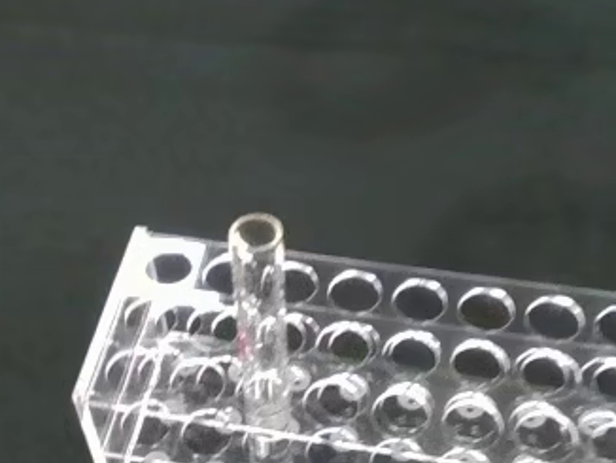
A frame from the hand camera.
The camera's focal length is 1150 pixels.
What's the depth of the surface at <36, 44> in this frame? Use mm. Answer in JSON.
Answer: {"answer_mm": 630}
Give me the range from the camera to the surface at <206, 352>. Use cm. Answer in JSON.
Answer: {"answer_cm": 44.1}
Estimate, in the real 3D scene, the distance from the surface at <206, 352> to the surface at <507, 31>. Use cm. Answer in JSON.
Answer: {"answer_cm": 27.9}
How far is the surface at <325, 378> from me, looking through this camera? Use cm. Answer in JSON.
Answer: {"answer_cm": 42.3}
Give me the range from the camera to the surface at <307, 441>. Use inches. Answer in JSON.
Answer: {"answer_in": 16.1}
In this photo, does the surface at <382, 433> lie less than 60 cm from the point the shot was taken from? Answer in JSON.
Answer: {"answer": true}
